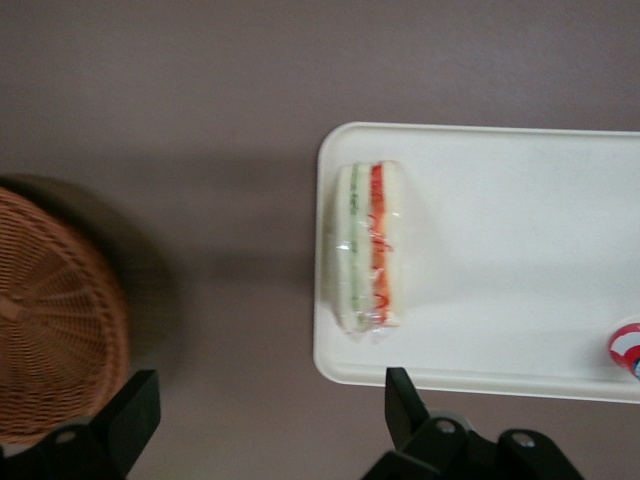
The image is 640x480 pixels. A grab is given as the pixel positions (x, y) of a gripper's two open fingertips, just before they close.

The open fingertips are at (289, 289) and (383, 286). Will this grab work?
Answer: No

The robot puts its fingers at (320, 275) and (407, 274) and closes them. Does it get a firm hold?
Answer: Yes

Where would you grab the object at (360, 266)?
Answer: [[325, 258], [401, 257]]

